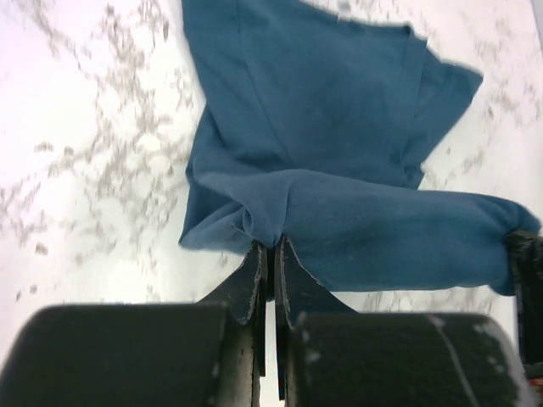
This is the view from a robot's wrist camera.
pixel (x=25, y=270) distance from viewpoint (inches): 11.0
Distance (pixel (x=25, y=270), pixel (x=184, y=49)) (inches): 10.0
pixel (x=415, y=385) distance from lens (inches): 1.1
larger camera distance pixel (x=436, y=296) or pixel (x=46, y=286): pixel (x=436, y=296)
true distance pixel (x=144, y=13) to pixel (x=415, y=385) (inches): 15.7
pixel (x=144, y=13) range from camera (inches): 13.2
